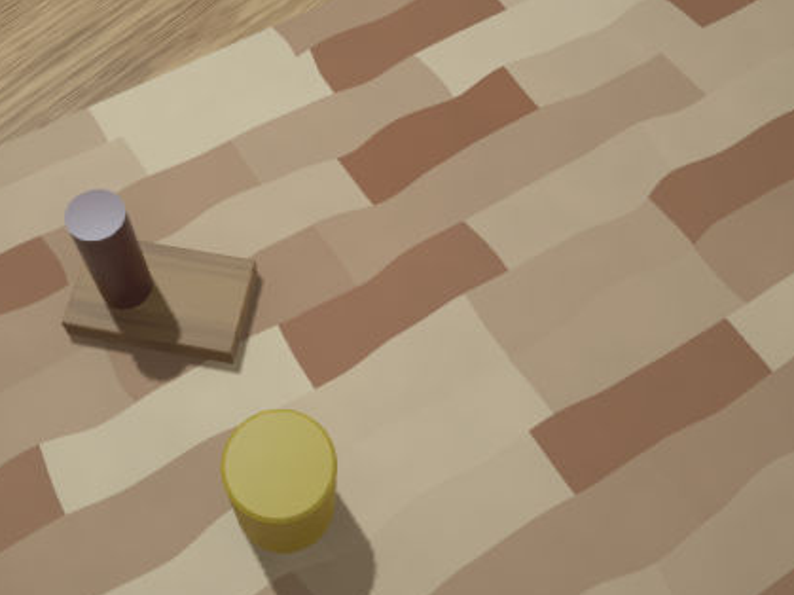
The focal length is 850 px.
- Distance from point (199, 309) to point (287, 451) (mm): 80
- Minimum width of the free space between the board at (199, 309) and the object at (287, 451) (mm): 36
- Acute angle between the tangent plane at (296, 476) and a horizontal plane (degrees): 0
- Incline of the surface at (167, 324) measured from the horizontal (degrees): 0
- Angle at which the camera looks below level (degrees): 63
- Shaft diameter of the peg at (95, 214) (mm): 19
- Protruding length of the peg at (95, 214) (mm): 49
